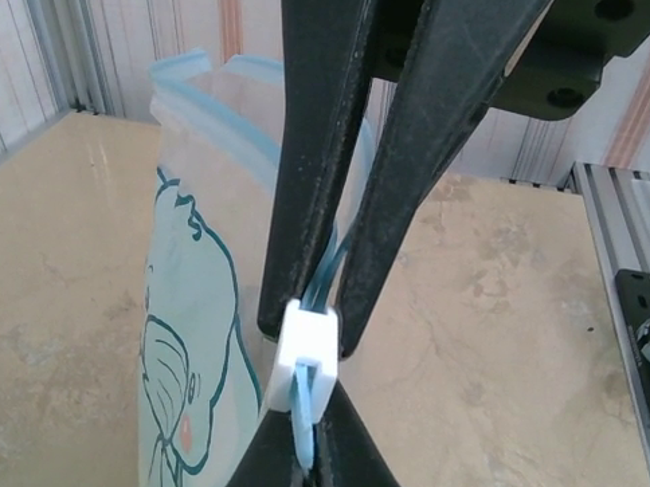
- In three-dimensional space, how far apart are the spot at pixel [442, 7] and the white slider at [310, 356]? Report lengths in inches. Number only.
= 2.0
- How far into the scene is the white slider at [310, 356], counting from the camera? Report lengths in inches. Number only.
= 2.9
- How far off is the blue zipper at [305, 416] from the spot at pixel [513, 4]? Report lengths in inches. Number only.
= 2.4
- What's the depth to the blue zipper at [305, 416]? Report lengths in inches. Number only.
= 2.7
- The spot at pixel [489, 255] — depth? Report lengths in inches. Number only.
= 21.6
